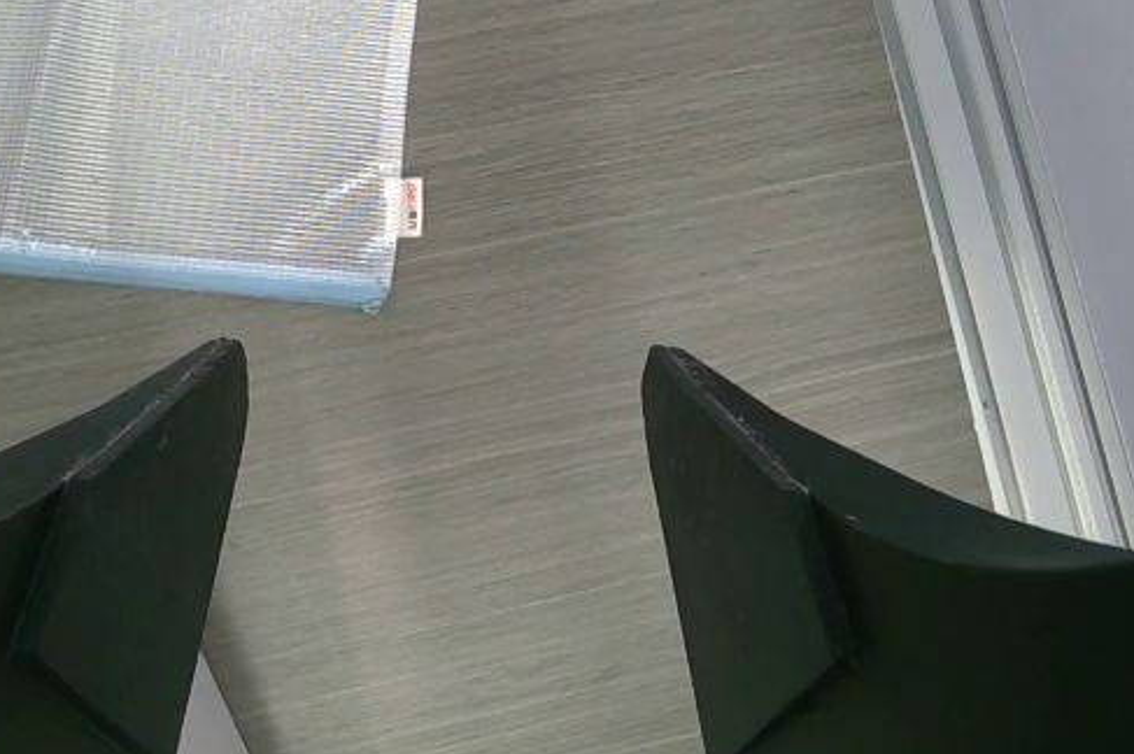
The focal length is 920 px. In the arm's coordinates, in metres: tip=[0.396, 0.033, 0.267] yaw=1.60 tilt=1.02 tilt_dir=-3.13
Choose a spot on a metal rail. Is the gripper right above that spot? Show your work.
Metal rail: at (955, 161)
Spot straight below the gripper: (429, 380)
Error right in the image ~ 0.247 m
Error up in the image ~ 0.104 m
Image right, in the arm's axes = (cos(yaw), sin(yaw)) = (cos(1.60), sin(1.60)) = (-0.029, 1.000)
Image up, in the arm's axes = (-sin(yaw), cos(yaw)) = (-1.000, -0.029)
Move = error right * image right + error up * image up = 0.247 * (-0.029, 1.000) + 0.104 * (-1.000, -0.029) = (-0.111, 0.244) m
New position = tip + move = (0.396, 0.033) + (-0.111, 0.244) = (0.285, 0.277) m
Length of the move = sqrt((-0.111)**2 + 0.244**2) = 0.268 m
Lined up (within 0.02 m)? 0.268 >= 0.02, so no
